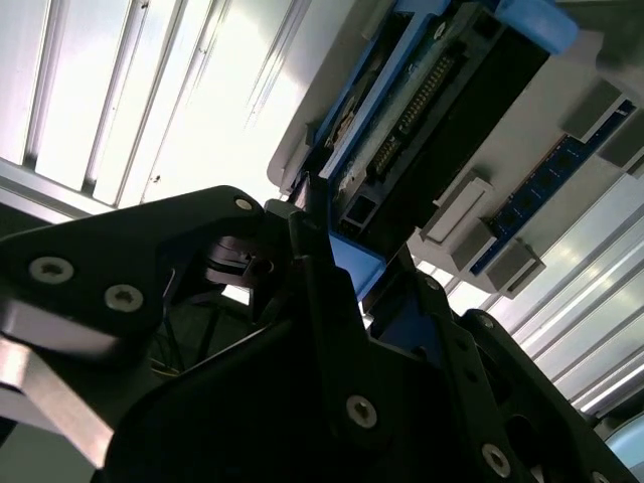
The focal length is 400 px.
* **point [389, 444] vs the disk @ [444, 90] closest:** point [389, 444]
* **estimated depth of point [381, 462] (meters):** 0.065
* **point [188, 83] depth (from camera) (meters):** 0.245
